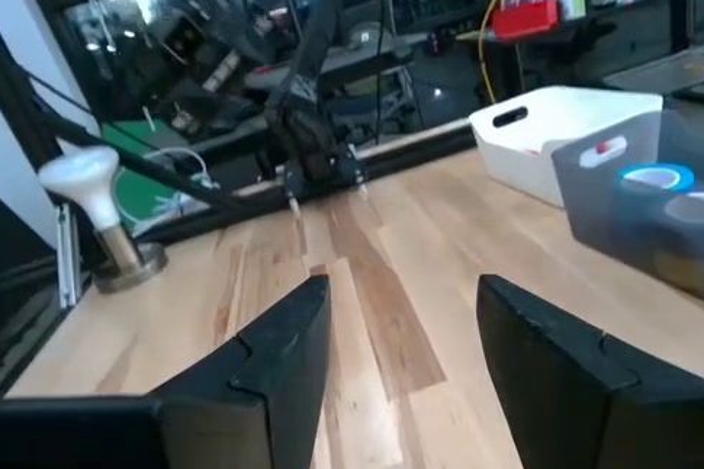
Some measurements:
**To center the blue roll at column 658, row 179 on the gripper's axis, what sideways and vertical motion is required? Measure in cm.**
Right: 23.0 centimeters, down: 5.5 centimeters.

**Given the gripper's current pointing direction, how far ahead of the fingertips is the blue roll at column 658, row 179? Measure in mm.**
~279 millimeters.

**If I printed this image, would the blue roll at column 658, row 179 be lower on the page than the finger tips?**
No.

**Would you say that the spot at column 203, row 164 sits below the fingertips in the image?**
No.

